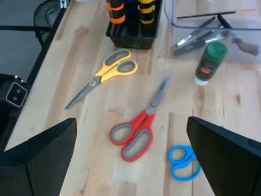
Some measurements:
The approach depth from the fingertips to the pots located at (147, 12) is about 37 cm.
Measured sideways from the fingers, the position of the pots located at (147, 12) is 6 cm right.
